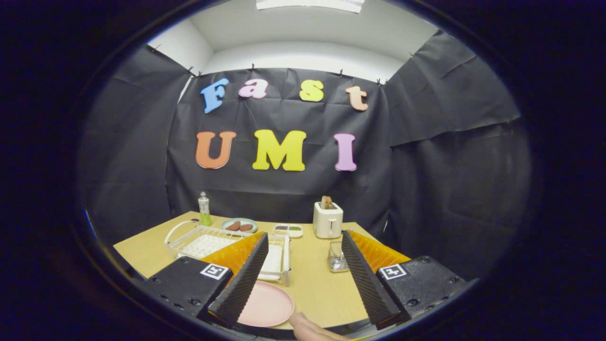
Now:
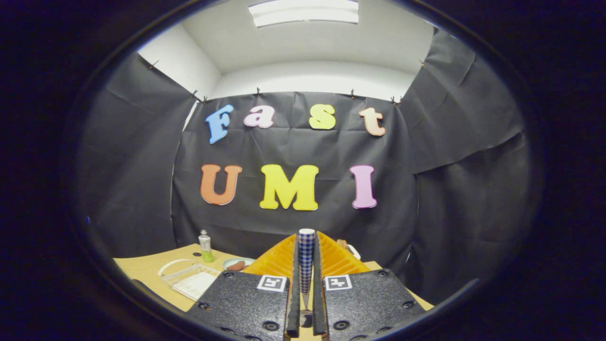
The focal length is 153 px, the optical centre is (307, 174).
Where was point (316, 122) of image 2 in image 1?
[305, 95]
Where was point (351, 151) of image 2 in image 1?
[336, 121]
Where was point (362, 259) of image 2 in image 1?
[344, 219]
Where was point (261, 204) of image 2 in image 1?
[254, 166]
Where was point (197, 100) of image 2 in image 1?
[191, 75]
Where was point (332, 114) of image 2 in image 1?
[321, 89]
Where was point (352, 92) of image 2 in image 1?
[341, 71]
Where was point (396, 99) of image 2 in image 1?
[382, 81]
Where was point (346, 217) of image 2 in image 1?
[329, 177]
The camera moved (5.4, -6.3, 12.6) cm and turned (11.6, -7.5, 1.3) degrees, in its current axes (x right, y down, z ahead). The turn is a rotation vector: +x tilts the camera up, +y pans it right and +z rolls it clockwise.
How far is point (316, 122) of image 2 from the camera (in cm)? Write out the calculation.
Same point in image 1: (305, 95)
Lens distortion: too large to triangulate
Depth ≈ 101.3 cm
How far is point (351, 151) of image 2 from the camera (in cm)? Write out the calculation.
Same point in image 1: (336, 121)
Lens distortion: too large to triangulate
Depth ≈ 96.1 cm
